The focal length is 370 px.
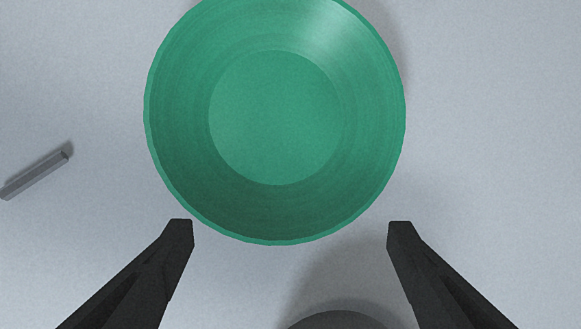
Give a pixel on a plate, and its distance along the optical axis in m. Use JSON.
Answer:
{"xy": [274, 117], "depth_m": 0.226}

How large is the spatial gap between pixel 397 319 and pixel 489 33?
0.662ft

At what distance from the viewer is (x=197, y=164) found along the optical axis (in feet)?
0.69

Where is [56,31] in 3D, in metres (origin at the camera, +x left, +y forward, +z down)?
(0.131, 0.208, -0.074)

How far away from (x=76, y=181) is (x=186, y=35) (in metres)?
0.10

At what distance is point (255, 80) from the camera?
223 mm

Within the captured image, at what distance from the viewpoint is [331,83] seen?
0.757 feet

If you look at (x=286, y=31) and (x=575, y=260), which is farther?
(x=575, y=260)

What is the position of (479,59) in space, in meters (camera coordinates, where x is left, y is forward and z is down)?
(-0.127, 0.252, -0.070)

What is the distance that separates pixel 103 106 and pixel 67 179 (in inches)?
1.82

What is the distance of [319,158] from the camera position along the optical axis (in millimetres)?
231

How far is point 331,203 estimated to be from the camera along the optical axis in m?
0.22

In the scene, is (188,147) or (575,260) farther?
(575,260)

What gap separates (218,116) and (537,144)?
22.0 centimetres

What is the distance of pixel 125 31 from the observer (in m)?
0.21

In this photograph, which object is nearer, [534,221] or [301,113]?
[301,113]

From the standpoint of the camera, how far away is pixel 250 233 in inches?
8.11

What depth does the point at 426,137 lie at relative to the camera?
0.25m
